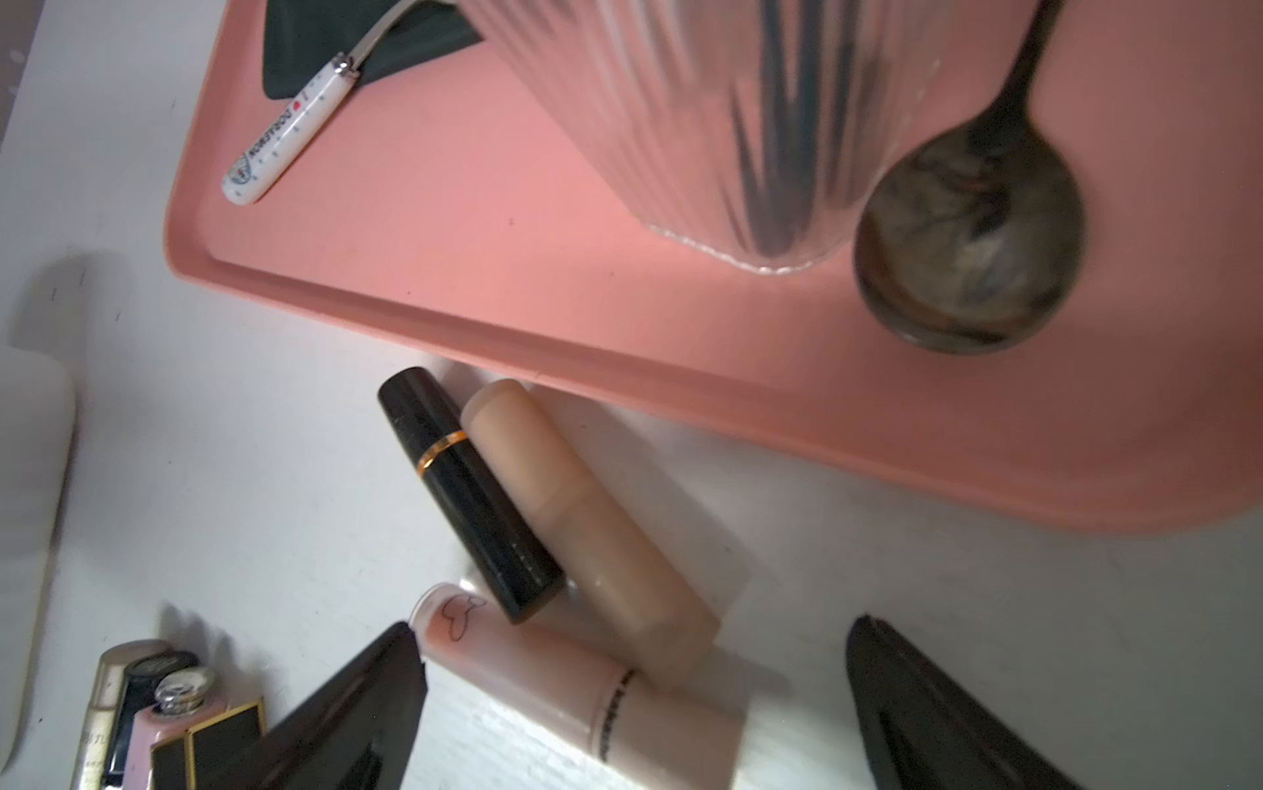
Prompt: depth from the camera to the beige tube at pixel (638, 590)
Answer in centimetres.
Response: 10.1 centimetres

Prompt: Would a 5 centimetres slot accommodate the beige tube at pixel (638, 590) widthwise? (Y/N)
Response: Y

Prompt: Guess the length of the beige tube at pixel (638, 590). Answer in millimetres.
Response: 83 millimetres

